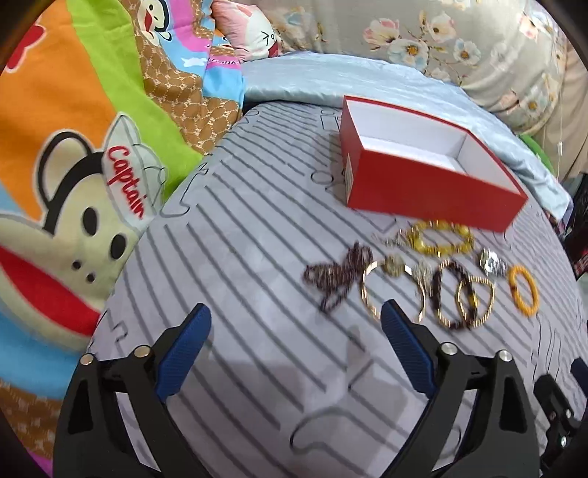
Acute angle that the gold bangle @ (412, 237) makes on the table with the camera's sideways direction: 1 degree
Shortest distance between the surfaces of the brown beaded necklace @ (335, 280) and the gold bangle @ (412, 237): 1.6 inches
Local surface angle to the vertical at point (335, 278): 87 degrees
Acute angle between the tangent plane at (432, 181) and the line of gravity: 2 degrees
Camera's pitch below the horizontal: 51 degrees
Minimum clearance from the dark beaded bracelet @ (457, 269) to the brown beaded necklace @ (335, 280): 2.4 inches
